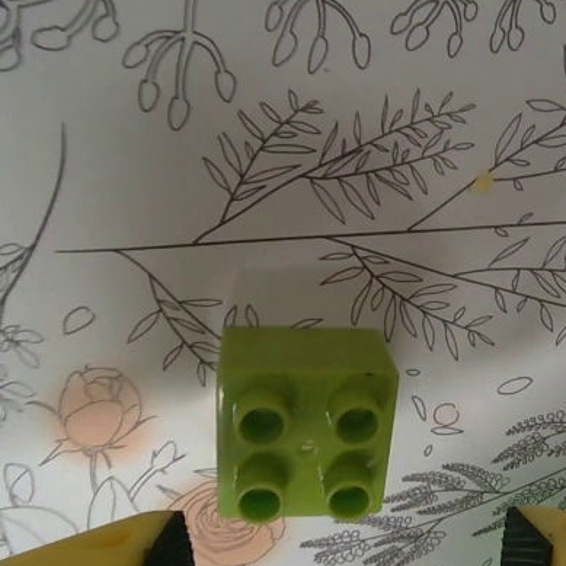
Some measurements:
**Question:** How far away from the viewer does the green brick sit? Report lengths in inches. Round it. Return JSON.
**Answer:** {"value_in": 4}

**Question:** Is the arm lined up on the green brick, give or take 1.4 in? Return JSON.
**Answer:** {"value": true}

